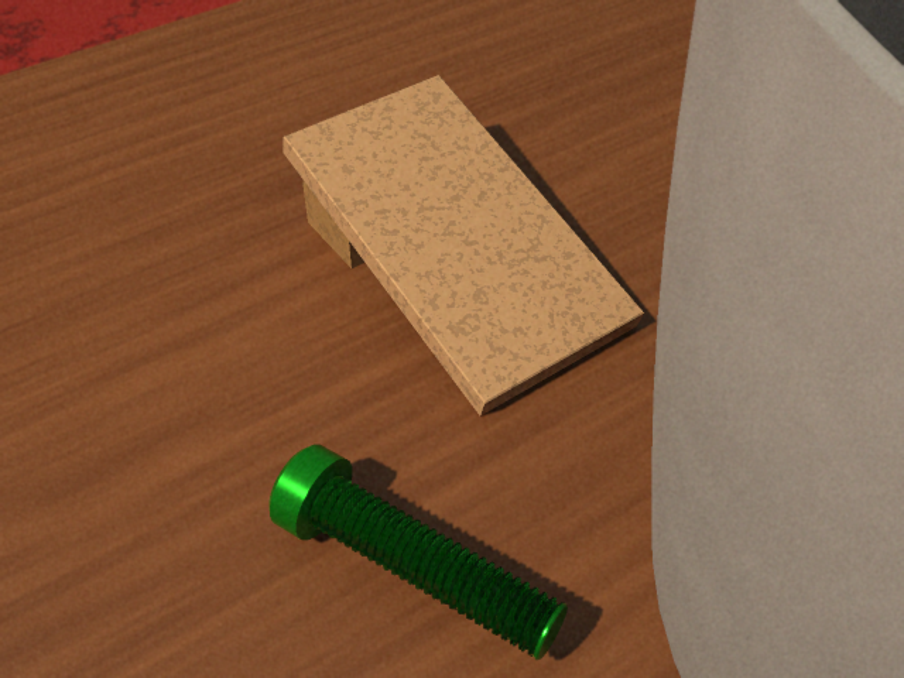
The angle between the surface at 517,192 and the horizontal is 13°.
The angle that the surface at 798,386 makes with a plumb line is 3°.
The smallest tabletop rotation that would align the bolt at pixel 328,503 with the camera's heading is 57°.
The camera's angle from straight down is 42°.
